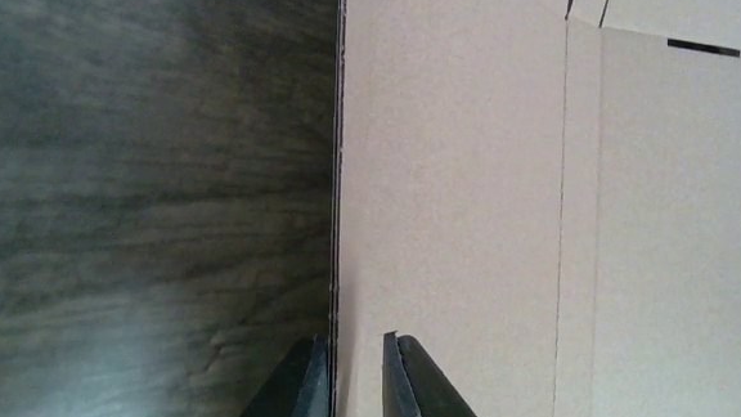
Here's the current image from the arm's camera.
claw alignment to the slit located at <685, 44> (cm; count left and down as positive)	-16, -3
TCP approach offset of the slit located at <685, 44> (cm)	18
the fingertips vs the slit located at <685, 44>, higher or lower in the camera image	lower
